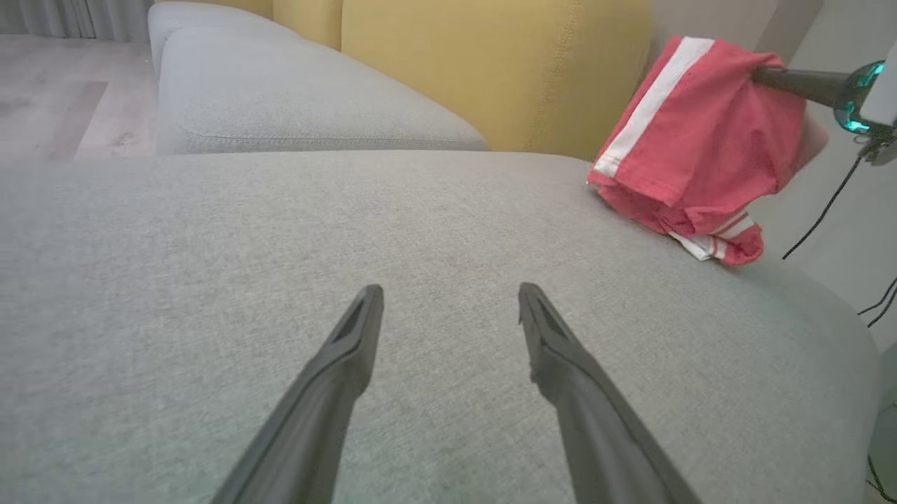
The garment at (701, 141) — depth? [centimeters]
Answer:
Around 29.7 cm.
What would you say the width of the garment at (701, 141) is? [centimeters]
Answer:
Around 15.6 cm.
